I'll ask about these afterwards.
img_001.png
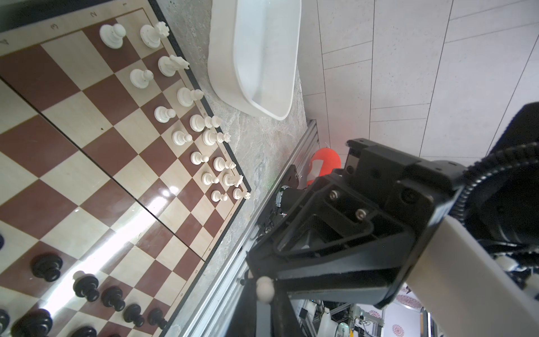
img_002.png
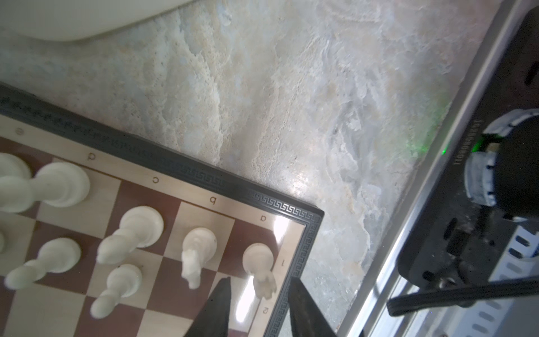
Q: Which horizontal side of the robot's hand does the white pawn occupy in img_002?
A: Left
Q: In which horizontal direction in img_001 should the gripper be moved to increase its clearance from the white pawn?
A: Right
